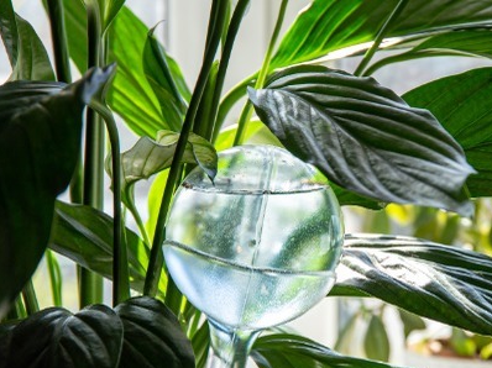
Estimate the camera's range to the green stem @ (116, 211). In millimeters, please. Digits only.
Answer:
790
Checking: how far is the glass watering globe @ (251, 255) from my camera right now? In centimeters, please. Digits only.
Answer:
75
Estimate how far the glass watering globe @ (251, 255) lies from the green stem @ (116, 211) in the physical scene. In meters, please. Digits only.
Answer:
0.08
